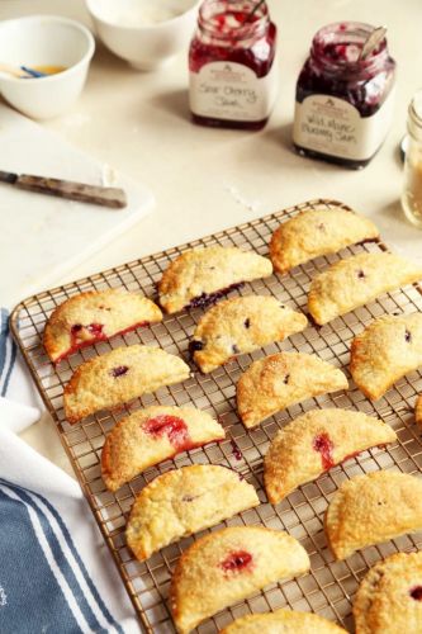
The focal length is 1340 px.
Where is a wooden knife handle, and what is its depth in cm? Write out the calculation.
Position in the image: (74, 190)
Edge pixels: (17, 180), (127, 202)
Apparent size = sqrt((127 - 17)**2 + (202 - 180)**2) = 112 px
Real size ~ 9.2 cm
Depth = focal length * real size / apparent size = 1340 * 9.2 / 112 = 110.1 cm
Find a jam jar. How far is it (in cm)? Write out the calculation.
Position in the image: (344, 97)
Edge pixels: (336, 162), (352, 22)
Apparent size = sqrt((352 - 336)**2 + (162 - 22)**2) = 141 px
Real size ~ 11.4 cm
Depth = focal length * real size / apparent size = 1340 * 11.4 / 141 = 108.3 cm
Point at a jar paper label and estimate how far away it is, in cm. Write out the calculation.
Position in the image: (340, 127)
Edge pixels: (294, 123), (387, 131)
Apparent size = sqrt((387 - 294)**2 + (131 - 123)**2) = 93 px
Real size ~ 7.6 cm
Depth = focal length * real size / apparent size = 1340 * 7.6 / 93 = 109.5 cm
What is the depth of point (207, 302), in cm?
100.6
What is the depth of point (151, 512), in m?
0.871
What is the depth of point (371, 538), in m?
0.856
